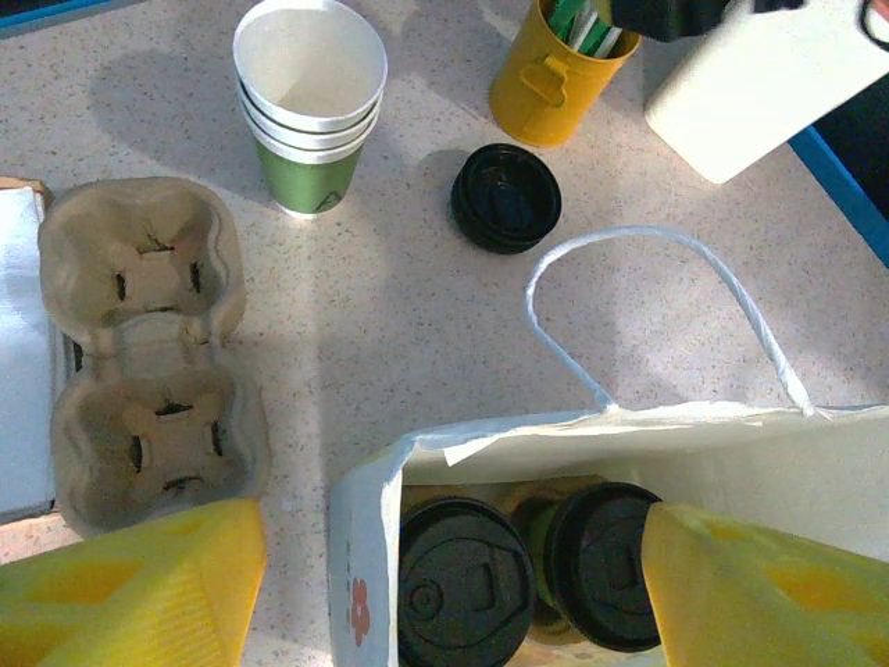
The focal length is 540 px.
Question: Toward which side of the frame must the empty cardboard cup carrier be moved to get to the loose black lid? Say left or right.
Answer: right

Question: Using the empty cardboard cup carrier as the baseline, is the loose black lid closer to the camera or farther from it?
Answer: farther

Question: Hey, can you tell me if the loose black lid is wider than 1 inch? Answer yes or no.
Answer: yes

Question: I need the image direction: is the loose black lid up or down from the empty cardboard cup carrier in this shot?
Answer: up

